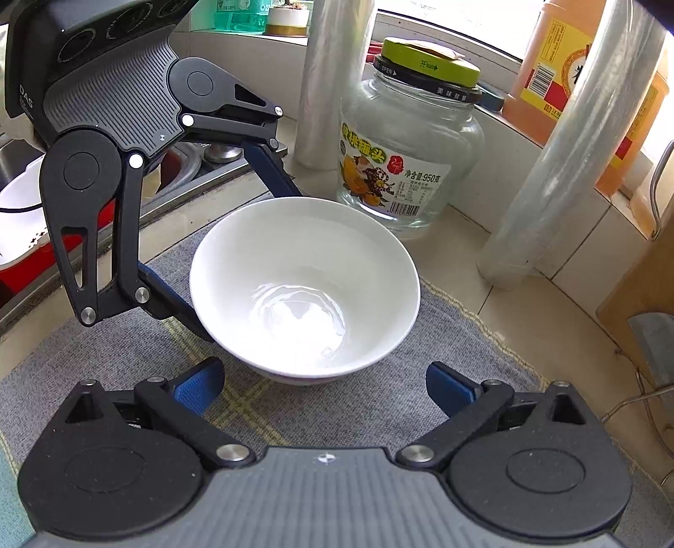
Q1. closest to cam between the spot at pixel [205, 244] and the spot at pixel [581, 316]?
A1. The spot at pixel [205, 244]

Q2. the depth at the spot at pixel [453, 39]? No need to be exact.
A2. About 28 cm

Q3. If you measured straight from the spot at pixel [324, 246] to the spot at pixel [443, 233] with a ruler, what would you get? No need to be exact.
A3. About 14 cm

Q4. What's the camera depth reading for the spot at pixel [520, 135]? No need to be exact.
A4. About 21 cm

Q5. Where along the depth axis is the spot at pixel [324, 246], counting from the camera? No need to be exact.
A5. About 18 cm

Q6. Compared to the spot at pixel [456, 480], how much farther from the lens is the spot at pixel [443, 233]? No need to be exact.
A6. About 22 cm

